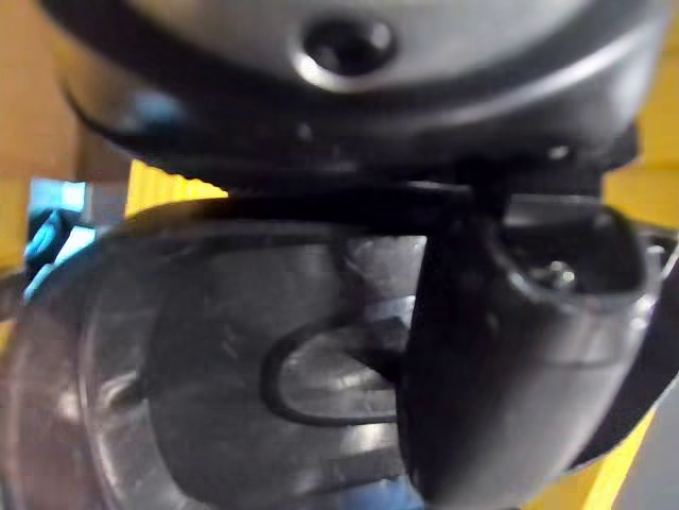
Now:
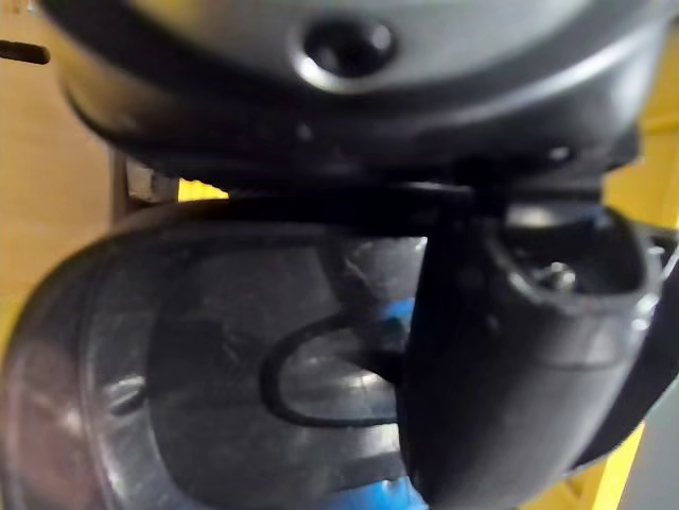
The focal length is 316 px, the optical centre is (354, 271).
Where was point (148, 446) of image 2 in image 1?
moved
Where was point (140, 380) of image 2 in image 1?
moved
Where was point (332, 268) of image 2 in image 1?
moved
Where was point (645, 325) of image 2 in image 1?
on the gripper
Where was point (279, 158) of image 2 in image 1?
on the gripper
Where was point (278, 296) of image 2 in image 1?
moved
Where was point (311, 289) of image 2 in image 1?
moved
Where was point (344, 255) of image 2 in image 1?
moved
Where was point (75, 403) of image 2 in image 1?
moved
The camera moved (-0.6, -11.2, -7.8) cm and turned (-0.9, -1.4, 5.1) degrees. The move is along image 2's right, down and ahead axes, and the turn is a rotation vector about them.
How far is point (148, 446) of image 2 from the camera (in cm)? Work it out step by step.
In image 1: it moved, so can't triangulate
Depth ≈ 8.6 cm
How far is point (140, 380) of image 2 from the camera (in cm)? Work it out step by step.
In image 1: it moved, so can't triangulate
Depth ≈ 8.2 cm
